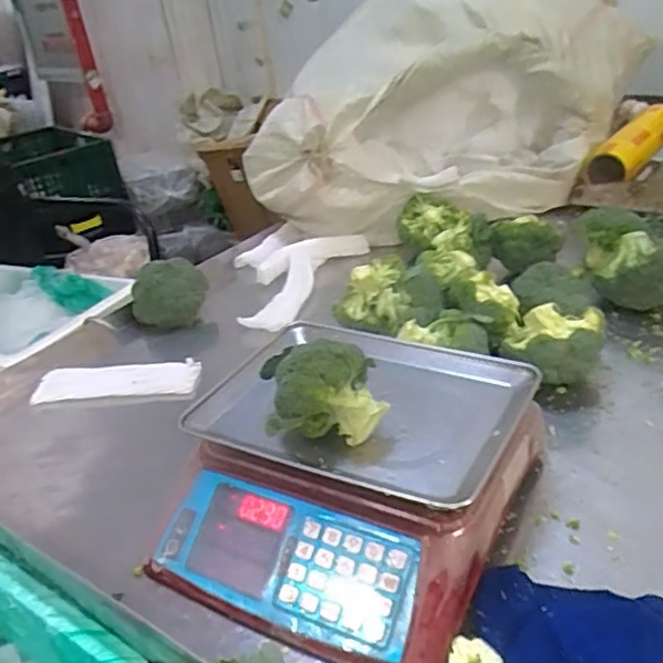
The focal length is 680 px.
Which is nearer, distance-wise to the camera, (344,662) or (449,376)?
(344,662)

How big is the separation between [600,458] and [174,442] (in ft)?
1.68

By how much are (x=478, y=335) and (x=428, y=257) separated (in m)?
0.23

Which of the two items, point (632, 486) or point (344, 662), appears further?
point (632, 486)

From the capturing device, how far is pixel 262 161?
1349 mm

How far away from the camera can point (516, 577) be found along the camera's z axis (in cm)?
61.6

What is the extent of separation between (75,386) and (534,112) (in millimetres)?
1003

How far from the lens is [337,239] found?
1.28 meters

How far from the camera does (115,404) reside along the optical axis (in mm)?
980

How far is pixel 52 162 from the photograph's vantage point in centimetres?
257.5

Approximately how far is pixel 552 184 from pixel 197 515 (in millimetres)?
979

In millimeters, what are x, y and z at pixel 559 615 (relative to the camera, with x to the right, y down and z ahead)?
(189, 236, 552)

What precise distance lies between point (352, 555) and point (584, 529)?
244mm

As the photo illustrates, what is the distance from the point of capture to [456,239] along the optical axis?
43.72 inches

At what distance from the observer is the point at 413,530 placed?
58.9 centimetres

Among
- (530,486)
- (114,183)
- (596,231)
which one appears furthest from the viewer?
(114,183)

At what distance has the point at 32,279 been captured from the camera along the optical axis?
177.2 centimetres

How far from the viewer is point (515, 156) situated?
4.635ft

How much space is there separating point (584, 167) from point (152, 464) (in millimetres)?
960

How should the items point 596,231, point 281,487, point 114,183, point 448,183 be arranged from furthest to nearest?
point 114,183
point 448,183
point 596,231
point 281,487

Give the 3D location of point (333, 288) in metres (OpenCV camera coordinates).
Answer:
(0.004, -0.080, 1.261)

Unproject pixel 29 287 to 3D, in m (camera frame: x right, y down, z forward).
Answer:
(-0.766, -0.112, 1.747)

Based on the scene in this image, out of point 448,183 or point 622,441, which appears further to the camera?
point 448,183
